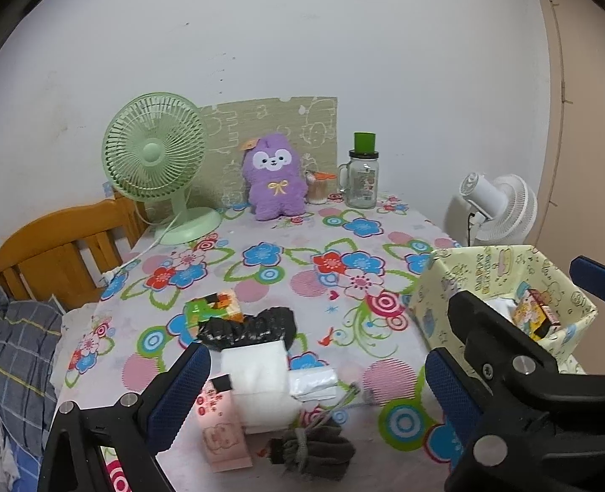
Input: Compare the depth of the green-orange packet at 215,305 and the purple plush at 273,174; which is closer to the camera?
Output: green-orange packet
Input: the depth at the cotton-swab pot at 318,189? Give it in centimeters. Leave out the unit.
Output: 65.1
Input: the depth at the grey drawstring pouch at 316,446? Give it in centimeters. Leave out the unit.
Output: 14.9
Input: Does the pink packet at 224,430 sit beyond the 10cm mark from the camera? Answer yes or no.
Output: Yes
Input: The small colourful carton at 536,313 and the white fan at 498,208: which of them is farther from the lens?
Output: white fan
